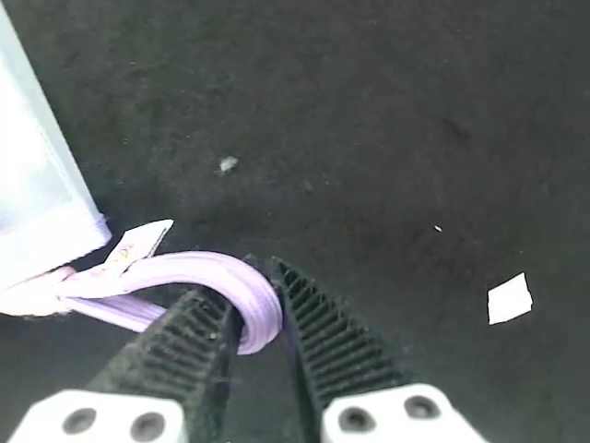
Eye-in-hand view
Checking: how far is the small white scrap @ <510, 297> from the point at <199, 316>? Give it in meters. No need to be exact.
My estimate is 0.18 m.
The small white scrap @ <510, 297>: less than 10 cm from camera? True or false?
false
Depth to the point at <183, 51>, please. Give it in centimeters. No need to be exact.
Somewhere near 17 cm.
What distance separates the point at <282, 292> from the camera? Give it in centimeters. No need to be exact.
I'd say 12 cm.
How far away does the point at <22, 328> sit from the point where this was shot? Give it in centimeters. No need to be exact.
Somewhere near 19 cm.
